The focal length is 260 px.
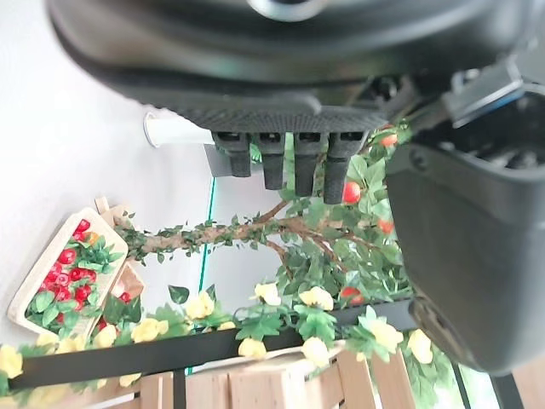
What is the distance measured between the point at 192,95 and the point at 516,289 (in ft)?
0.297

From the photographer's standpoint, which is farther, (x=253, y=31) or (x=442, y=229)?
(x=442, y=229)

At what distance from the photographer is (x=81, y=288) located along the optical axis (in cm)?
91.4

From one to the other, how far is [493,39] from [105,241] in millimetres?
1261

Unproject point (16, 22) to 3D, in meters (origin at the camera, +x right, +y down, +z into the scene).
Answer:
(-0.883, -0.619, 0.824)

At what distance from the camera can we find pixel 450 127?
6.0 cm

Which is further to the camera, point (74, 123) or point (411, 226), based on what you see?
point (74, 123)

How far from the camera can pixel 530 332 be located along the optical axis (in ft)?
0.227

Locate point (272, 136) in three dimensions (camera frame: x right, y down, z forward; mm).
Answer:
(-6, -36, 124)

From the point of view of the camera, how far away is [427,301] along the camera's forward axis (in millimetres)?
88

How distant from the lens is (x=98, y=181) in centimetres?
119.2

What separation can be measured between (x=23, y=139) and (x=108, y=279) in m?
0.555

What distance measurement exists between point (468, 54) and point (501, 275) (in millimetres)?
52

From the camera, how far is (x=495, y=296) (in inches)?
2.69

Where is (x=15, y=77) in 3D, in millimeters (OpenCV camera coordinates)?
(-865, -428, 819)

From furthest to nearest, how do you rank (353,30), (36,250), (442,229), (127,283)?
(127,283) → (36,250) → (442,229) → (353,30)

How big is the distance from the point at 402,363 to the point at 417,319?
1.622 feet

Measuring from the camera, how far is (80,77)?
1.132 m

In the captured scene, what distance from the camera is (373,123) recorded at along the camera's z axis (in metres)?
0.069

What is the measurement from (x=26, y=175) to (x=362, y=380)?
1.134 m

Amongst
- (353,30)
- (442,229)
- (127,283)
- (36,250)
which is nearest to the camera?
(353,30)

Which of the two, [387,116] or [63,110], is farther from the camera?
[63,110]

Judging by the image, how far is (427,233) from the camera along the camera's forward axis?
0.252 ft
